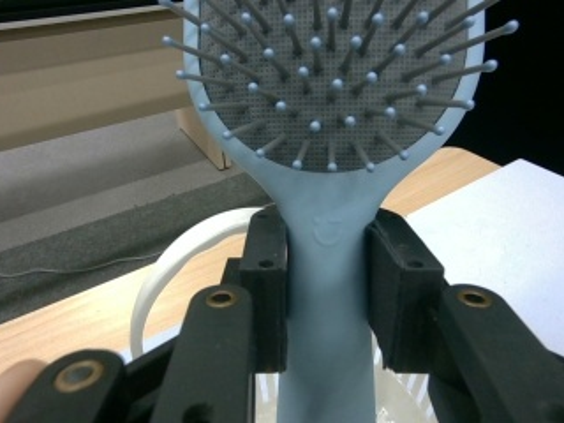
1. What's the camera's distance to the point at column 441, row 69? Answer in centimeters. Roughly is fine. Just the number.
8
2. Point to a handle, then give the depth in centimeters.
column 325, row 291, 9 cm
